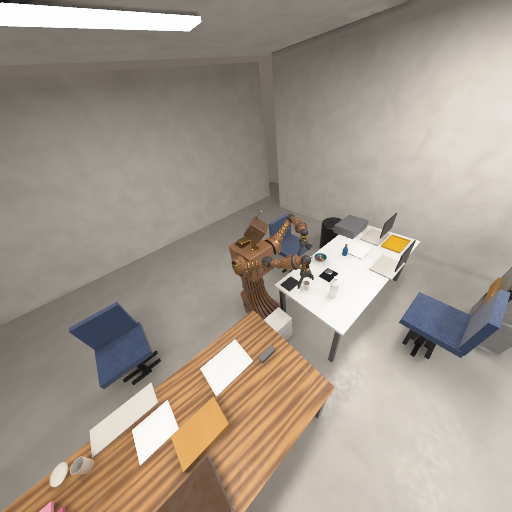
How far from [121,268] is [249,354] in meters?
3.77

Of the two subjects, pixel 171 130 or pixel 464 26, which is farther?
pixel 171 130

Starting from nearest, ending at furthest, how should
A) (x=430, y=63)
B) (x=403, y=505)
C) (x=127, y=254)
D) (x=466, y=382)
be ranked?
(x=403, y=505)
(x=466, y=382)
(x=430, y=63)
(x=127, y=254)

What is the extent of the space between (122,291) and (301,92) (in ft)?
15.84

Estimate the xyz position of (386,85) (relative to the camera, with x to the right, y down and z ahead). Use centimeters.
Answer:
(172.9, -225.9, 254.3)

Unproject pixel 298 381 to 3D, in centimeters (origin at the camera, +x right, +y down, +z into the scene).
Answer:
(31.8, 93.9, 143.5)

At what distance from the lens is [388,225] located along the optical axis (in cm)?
240.4

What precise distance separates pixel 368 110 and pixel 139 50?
3064mm

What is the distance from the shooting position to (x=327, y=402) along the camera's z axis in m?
1.90

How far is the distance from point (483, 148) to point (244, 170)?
4.22m

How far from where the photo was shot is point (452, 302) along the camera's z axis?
2537 millimetres

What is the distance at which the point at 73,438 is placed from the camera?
1.95 meters

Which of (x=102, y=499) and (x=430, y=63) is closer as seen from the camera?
(x=102, y=499)

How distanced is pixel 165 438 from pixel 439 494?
2.03 m

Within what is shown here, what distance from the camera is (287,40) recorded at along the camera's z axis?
2846mm

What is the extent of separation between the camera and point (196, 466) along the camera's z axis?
1164 mm

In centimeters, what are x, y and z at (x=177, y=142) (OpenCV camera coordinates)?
(-156.1, -225.6, 381.5)

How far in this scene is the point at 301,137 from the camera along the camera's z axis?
383.3cm

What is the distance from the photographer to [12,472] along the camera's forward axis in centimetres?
180.7

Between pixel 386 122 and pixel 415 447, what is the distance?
146.07 inches

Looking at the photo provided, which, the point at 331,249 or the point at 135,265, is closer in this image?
the point at 331,249

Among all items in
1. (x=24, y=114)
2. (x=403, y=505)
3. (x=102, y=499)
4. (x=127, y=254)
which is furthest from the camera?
(x=127, y=254)

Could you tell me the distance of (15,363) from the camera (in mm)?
2680
